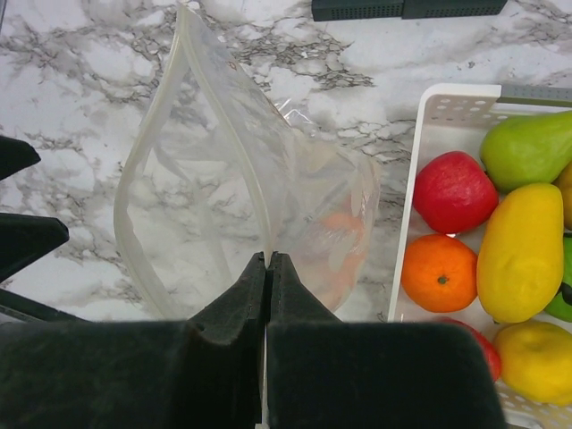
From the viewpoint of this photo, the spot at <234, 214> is 0.280m away.
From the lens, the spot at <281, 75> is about 0.420m away.
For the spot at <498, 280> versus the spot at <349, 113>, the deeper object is the spot at <349, 113>.
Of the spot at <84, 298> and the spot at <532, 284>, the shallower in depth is the spot at <532, 284>.
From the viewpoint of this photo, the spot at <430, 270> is 0.315m away.
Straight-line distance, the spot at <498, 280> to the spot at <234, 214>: 0.220m.
